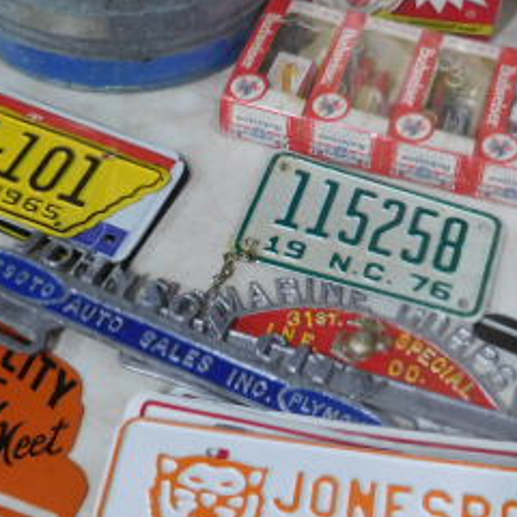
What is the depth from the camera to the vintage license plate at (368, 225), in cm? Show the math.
Edge pixels: (250, 200), (496, 268)
Physical size across the view ≈ 18.0 cm
Size in pixels = √((496 − 250)² + (268 − 200)²) = 255 px
Focal length ≈ 990 px
Distance = focal length × physical size ÷ size in pixels = 990 × 18.0 ÷ 255 = 69.9 cm
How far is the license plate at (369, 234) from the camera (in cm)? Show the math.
Edge pixels: (249, 201), (496, 269)
Physical size across the view ≈ 18.0 cm
Size in pixels = √((496 − 249)² + (269 − 201)²) = 256 px
Distance = focal length × physical size ÷ size in pixels = 990 × 18.0 ÷ 256 = 69.6 cm
